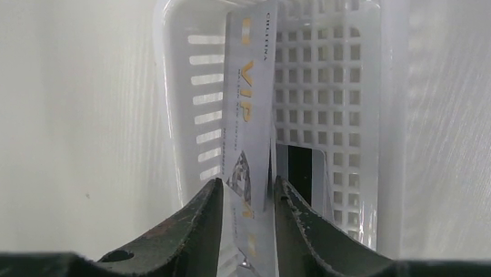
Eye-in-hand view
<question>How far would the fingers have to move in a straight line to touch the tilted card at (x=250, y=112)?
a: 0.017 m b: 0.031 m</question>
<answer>b</answer>
